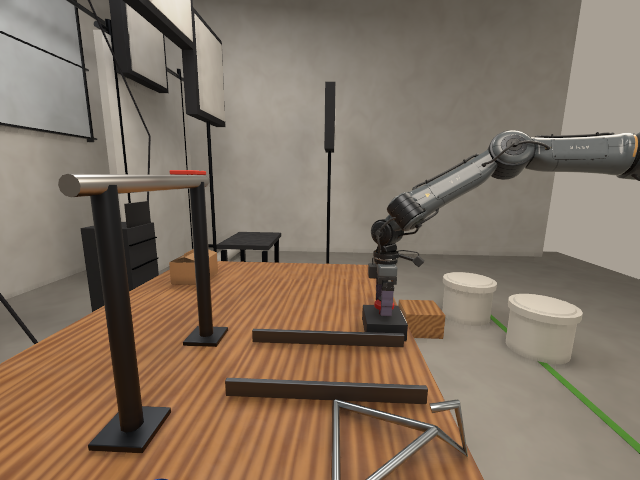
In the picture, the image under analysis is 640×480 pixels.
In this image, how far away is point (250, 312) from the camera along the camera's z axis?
1.021 metres

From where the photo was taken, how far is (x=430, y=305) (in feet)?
8.555

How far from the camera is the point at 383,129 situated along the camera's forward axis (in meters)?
4.873

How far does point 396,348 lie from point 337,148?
4.491 meters

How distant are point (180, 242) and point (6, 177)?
1982mm

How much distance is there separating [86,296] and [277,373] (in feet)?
11.283

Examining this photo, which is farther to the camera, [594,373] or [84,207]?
[84,207]

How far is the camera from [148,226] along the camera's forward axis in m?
2.538

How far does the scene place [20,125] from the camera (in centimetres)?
317.9

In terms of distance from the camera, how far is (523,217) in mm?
5038

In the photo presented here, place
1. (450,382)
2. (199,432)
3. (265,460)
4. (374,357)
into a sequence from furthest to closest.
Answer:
(450,382) → (374,357) → (199,432) → (265,460)

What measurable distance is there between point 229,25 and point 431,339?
16.658 feet

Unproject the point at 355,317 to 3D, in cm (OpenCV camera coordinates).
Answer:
(11.2, 24.6, 99.4)

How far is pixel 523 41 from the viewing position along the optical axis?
455.0 centimetres

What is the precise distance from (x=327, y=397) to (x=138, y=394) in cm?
33.8

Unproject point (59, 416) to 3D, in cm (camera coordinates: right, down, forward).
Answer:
(-47.6, 32.3, 57.3)

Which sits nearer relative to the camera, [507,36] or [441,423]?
[441,423]

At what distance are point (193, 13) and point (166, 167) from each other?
1897 millimetres

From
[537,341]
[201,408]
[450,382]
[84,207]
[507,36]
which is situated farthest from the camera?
[507,36]

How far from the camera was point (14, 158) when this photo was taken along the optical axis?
318.5cm

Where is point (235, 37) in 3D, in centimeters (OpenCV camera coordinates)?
(-127.0, -304.3, 471.2)

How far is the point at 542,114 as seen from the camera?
15.515ft
